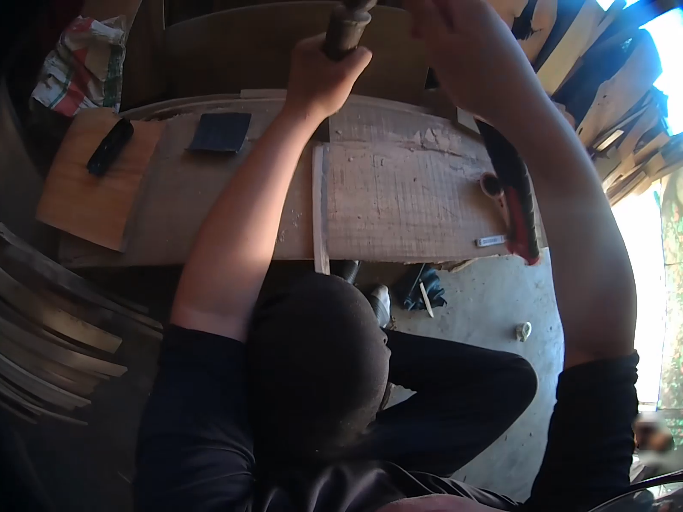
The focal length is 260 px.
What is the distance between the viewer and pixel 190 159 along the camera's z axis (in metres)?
0.370

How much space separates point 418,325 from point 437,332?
7.2 cm

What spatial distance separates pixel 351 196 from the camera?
16.91 inches

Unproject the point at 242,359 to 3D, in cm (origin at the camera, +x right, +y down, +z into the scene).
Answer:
(-9.1, 9.2, 21.2)

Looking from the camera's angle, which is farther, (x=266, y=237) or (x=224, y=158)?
(x=224, y=158)

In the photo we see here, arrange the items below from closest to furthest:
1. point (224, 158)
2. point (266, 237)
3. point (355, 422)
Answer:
point (355, 422) → point (266, 237) → point (224, 158)

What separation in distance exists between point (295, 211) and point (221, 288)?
20.8 centimetres

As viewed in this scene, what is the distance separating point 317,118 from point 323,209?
0.167m

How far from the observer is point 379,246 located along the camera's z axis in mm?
429

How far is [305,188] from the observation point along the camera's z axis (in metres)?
0.407

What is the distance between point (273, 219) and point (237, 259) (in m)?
0.059

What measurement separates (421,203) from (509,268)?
68.8 centimetres

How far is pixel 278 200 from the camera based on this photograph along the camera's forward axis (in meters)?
0.266

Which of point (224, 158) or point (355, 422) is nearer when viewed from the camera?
point (355, 422)

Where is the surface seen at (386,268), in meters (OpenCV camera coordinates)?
(0.129, 0.036, 0.756)

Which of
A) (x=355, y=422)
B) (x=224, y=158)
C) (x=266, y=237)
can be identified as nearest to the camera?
(x=355, y=422)

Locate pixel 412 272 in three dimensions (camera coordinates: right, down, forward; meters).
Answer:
(0.209, 0.050, 0.762)

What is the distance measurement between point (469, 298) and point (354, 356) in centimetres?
73.0

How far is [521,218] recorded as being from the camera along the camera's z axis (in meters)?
0.210

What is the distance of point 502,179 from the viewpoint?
19.9 cm

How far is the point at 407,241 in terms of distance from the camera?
44.0 centimetres

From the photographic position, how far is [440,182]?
1.559 ft
